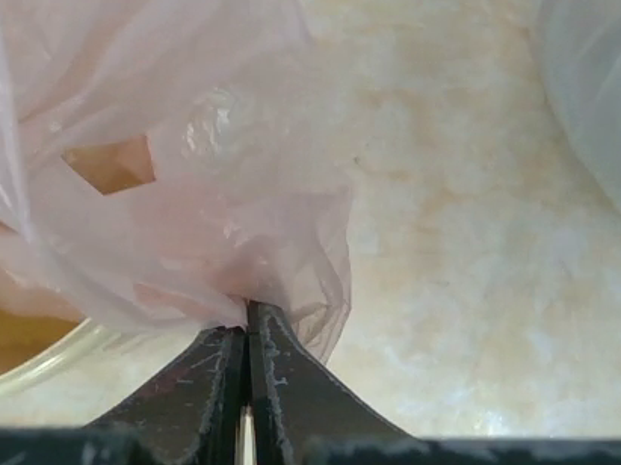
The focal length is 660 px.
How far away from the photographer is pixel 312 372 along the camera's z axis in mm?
98

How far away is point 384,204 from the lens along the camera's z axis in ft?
1.50

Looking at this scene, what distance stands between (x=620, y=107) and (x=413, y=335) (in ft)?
0.69

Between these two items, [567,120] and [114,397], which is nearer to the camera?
[567,120]

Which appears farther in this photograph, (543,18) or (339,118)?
(339,118)

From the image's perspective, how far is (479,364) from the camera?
437 mm

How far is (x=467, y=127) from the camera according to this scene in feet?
1.51

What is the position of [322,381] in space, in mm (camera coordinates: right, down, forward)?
(2, 21, 94)

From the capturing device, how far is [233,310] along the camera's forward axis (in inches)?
5.26

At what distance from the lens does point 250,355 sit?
0.11 meters

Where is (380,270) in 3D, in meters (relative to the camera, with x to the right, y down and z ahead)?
(0.046, 0.026, 0.450)

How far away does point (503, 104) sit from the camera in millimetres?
461

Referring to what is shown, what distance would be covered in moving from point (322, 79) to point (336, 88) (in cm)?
1.2

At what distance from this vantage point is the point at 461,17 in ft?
1.55

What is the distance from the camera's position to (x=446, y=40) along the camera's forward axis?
0.47 m

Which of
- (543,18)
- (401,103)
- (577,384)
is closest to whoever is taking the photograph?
(543,18)

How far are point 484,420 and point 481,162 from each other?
171 millimetres

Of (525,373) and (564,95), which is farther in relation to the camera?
(525,373)

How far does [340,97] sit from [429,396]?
0.21 metres

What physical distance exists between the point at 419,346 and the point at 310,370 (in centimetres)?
35.5

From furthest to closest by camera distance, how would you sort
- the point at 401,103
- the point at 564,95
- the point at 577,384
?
the point at 401,103, the point at 577,384, the point at 564,95

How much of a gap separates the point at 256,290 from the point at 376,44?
14.40 inches

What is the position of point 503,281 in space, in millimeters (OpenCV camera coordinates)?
(127, 32, 444)
